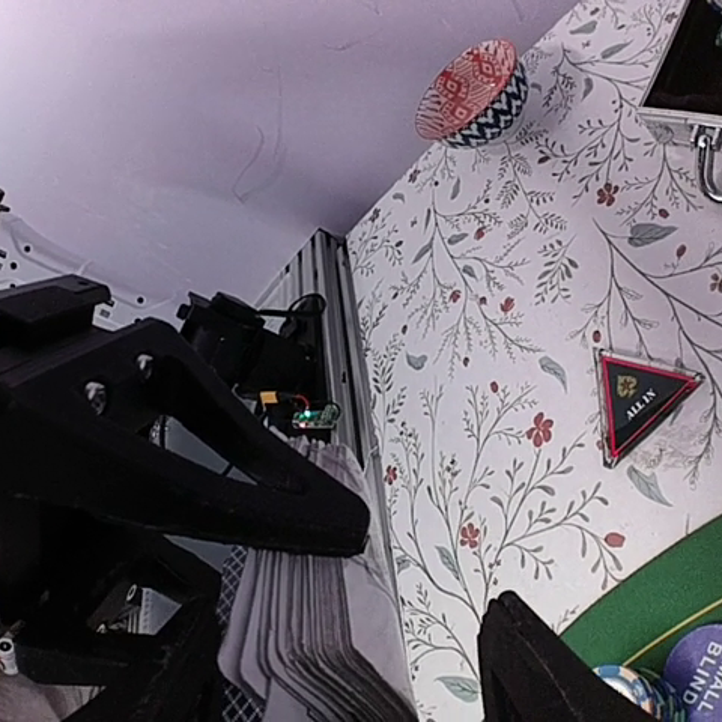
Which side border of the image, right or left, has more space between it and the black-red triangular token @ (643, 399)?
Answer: left
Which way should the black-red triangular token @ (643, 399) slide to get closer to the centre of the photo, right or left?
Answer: left
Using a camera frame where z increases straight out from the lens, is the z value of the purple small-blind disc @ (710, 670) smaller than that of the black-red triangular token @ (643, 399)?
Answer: yes
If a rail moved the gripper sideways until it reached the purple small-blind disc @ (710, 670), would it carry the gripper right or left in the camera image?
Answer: right
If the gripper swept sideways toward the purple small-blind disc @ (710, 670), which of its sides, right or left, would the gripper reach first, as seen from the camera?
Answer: left
